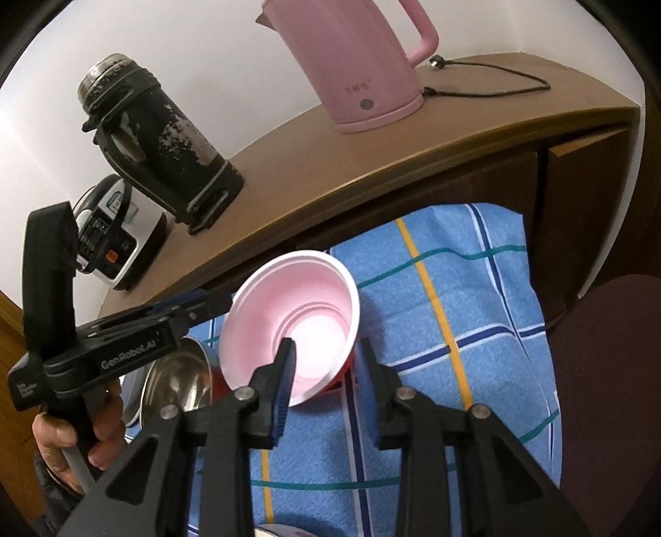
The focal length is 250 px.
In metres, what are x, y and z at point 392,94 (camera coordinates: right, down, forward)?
(0.085, -0.228, 0.236)

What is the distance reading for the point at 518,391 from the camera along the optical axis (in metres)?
0.113

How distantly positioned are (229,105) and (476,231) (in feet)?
1.875

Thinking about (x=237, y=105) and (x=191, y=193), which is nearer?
(x=191, y=193)

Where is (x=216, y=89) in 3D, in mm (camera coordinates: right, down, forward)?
(-243, -441, 415)

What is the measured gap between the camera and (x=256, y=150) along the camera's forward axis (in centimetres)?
47.4

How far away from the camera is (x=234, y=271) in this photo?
31.1cm

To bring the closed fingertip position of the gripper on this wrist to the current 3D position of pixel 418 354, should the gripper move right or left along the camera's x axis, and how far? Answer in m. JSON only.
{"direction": "right", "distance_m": 0.065}

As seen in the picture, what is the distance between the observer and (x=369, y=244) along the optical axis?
237mm

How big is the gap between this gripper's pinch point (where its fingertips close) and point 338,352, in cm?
6.6

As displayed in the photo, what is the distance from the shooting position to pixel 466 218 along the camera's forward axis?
0.206m

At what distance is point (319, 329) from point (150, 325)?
0.136 meters

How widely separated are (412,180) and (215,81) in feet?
1.686

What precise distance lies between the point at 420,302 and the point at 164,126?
369 millimetres

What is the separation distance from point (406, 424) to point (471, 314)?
0.385 ft

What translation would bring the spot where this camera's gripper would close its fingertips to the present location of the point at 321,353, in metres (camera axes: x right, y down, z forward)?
(-0.002, 0.021, 0.070)

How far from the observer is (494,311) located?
0.154m

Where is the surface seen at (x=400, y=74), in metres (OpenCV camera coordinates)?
(0.095, -0.256, 0.221)

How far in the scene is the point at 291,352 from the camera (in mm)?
112

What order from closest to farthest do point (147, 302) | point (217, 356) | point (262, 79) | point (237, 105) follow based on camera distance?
point (217, 356)
point (147, 302)
point (262, 79)
point (237, 105)

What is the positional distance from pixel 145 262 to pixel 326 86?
0.451 m

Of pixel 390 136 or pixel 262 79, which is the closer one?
pixel 390 136

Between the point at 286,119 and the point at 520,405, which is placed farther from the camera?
the point at 286,119

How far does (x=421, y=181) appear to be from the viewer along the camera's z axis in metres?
0.231

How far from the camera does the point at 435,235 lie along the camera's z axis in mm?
205

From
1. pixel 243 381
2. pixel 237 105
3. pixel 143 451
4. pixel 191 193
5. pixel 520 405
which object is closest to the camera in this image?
pixel 143 451

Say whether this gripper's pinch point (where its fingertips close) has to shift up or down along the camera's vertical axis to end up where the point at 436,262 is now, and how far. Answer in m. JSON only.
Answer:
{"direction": "up", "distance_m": 0.052}
